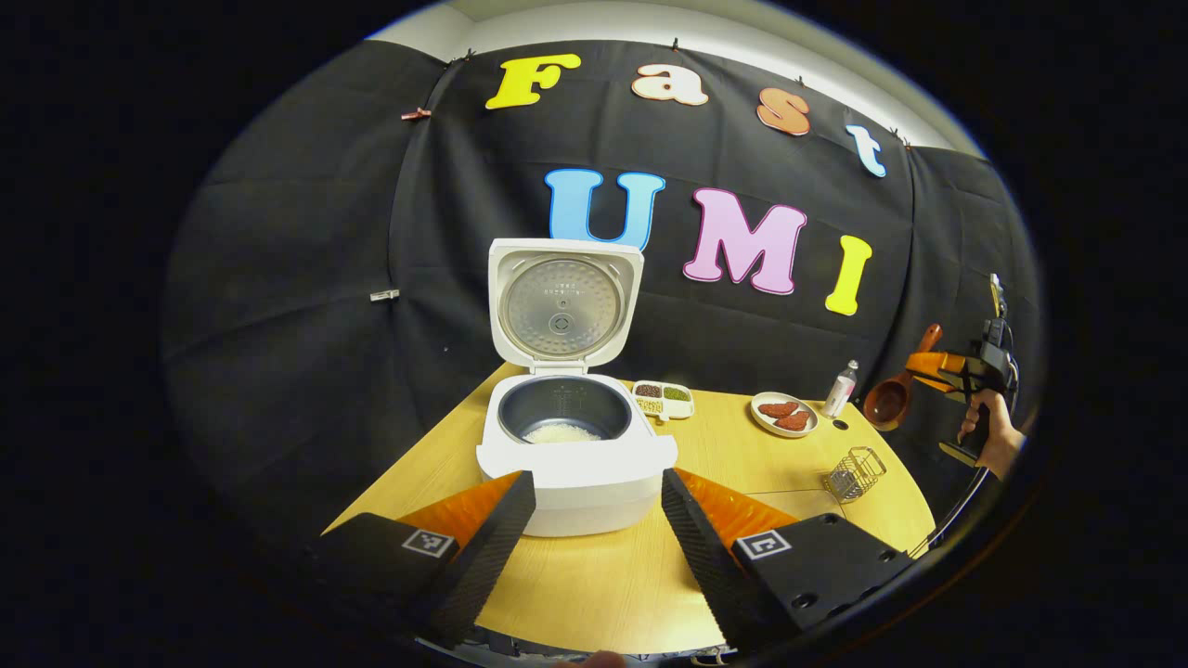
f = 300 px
relative to the small bottle, is the lid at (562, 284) left or right in the picture?
left
Is a finger opening of 0.12 m wide enough for the lid?
no
